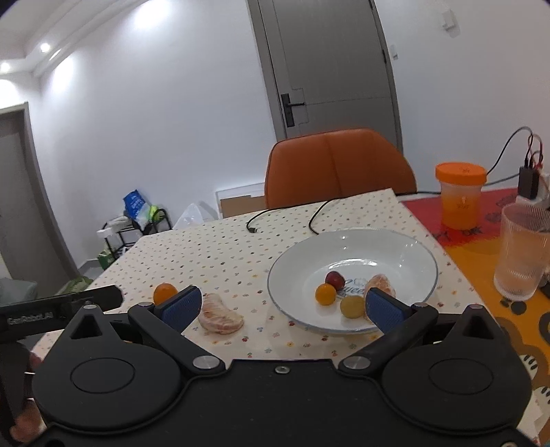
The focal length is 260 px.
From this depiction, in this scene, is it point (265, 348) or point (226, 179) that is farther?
point (226, 179)

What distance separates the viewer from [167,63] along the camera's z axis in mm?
1456

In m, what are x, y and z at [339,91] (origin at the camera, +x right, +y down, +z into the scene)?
(0.378, -0.903, 1.509)

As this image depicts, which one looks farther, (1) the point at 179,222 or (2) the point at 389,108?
(1) the point at 179,222

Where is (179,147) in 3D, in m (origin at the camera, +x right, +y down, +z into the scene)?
(-0.760, -0.591, 1.724)

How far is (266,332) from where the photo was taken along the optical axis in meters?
0.273

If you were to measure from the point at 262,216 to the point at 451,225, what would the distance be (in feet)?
1.358

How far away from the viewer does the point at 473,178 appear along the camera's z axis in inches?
12.88

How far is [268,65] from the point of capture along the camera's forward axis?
1.461 m

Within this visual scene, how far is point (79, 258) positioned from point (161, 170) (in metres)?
1.547

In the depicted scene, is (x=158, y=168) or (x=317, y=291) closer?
(x=317, y=291)

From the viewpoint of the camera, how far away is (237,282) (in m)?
0.378

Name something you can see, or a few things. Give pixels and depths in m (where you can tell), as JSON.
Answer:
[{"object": "yellow fruit", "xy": [352, 307], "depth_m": 0.251}, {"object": "small orange fruit", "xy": [326, 294], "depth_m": 0.281}, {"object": "ribbed glass", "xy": [523, 251]}, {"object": "white plate", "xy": [406, 241], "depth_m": 0.321}, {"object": "orange-lidded jar", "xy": [461, 196], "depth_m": 0.354}, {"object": "red fruit", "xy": [335, 279], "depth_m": 0.297}]

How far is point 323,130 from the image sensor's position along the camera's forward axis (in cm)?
162.2

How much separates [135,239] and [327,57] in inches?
82.97

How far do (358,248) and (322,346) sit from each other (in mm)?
166

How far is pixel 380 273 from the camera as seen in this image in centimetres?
31.6

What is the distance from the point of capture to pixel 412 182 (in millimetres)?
707
